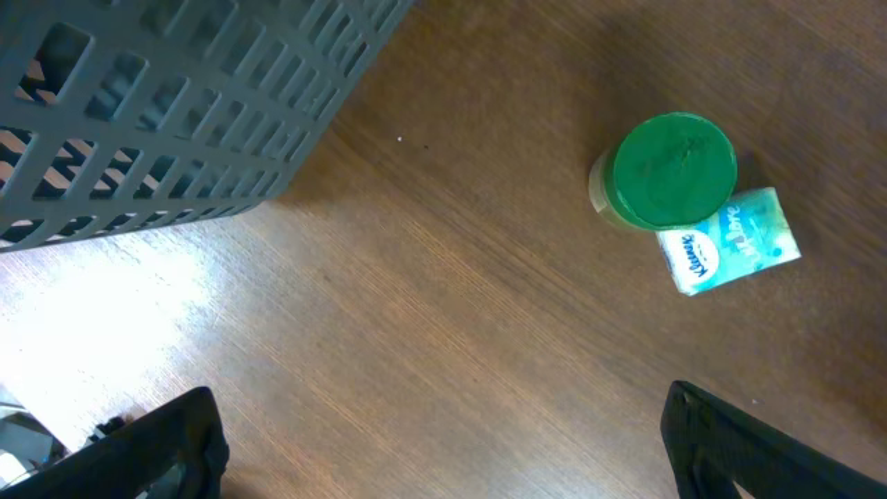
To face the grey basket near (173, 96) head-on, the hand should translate 4.4 inches left and 1.9 inches up.
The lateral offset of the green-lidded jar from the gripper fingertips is 4.8 inches right.
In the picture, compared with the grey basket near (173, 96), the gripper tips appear lower.
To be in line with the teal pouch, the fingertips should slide 7.6 inches right.
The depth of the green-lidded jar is 9.9 inches.
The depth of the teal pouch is 11.7 inches.
